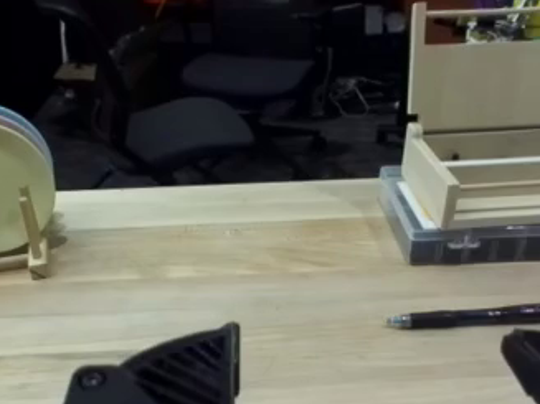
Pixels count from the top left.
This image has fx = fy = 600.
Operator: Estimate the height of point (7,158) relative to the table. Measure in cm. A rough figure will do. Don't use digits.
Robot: seven centimetres
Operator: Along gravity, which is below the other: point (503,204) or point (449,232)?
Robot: point (449,232)
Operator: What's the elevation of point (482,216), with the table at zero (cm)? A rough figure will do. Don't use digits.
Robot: three centimetres
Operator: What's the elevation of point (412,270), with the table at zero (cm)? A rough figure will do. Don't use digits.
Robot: zero centimetres
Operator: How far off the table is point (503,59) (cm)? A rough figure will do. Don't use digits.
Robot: twelve centimetres
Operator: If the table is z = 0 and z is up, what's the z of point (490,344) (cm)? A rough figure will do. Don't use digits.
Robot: zero centimetres
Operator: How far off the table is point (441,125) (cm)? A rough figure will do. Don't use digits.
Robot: six centimetres
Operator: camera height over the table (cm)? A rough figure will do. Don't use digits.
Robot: thirty centimetres
